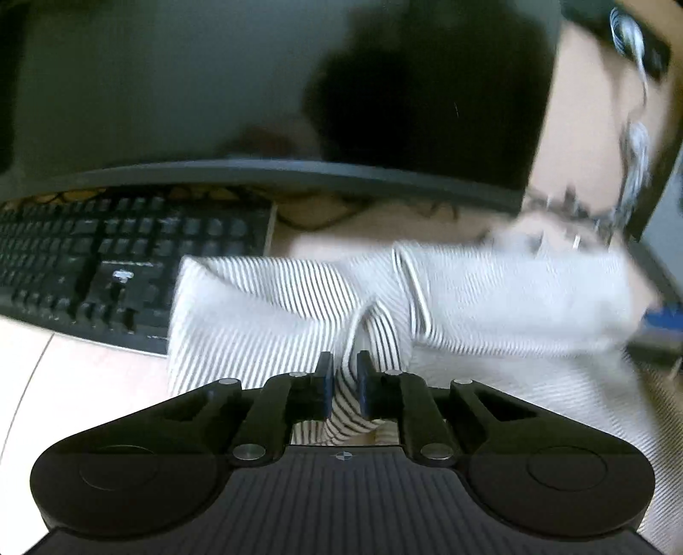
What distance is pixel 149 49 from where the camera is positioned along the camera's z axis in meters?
0.141

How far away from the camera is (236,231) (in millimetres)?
259

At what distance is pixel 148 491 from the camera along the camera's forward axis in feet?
0.139

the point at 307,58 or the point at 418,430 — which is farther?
the point at 307,58

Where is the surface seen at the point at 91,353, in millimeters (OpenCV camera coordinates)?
(-217, 61, 208)

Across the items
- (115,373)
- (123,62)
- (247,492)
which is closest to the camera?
(247,492)

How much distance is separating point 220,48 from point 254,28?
25mm

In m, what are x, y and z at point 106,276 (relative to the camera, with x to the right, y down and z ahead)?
(-0.202, -0.005, 0.219)

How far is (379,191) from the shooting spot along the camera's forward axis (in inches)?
8.39

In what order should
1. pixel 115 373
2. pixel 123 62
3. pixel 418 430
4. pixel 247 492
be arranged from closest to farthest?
pixel 247 492, pixel 418 430, pixel 123 62, pixel 115 373

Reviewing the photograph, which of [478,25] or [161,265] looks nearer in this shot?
[478,25]

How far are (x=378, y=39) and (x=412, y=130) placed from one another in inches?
2.56

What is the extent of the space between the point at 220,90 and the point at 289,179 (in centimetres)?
7.8

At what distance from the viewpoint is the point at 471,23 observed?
14.4cm

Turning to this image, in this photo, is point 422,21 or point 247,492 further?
point 422,21

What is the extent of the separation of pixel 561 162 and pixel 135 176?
56.2cm

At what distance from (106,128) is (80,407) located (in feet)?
0.700

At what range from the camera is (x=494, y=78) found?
165 millimetres

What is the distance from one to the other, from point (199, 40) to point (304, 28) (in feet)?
0.223

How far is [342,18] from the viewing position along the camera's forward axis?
14.6cm

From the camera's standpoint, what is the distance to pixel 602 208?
44.2 cm

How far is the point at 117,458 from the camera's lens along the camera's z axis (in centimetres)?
4.8

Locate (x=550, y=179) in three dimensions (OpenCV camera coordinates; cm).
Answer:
(33.8, -16.6, 42.4)
